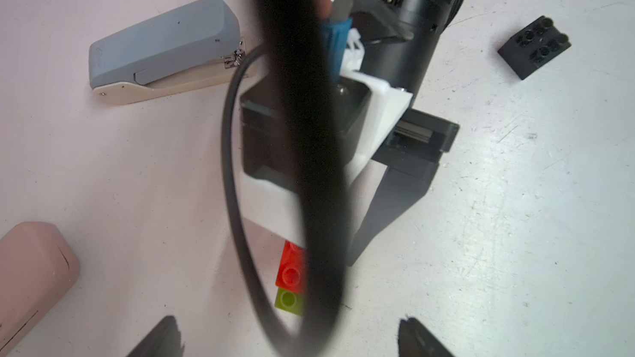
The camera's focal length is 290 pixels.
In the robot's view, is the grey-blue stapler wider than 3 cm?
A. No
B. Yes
B. Yes
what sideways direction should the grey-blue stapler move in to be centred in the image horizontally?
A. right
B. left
A. right
